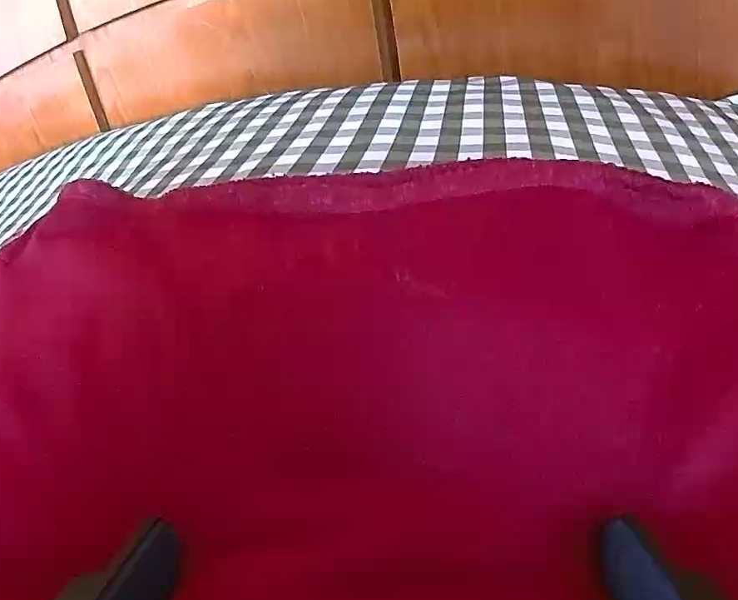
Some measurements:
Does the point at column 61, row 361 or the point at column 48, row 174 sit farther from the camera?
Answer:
The point at column 48, row 174
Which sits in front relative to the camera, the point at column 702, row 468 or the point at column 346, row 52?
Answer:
The point at column 702, row 468
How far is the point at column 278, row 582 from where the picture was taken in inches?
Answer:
Approximately 3.7 inches
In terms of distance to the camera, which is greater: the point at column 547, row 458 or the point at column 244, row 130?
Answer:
The point at column 244, row 130
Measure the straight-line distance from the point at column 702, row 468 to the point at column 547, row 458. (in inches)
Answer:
Approximately 1.6 inches
